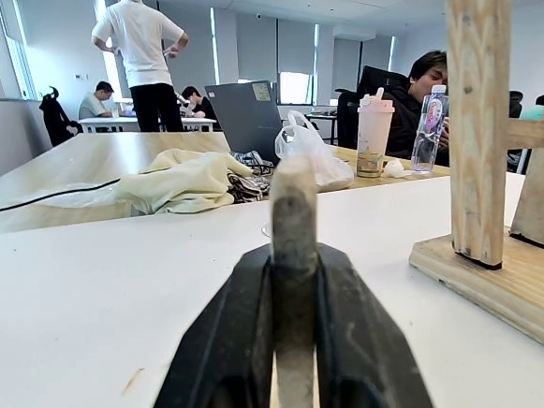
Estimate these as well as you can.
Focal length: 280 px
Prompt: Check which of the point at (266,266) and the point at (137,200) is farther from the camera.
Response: the point at (137,200)

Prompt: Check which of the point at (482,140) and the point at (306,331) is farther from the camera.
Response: the point at (482,140)

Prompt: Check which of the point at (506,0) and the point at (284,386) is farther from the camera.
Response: the point at (506,0)

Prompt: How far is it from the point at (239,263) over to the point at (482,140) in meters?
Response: 0.180 meters

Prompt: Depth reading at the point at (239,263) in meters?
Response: 0.079 meters

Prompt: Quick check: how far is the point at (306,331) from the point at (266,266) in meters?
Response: 0.021 meters

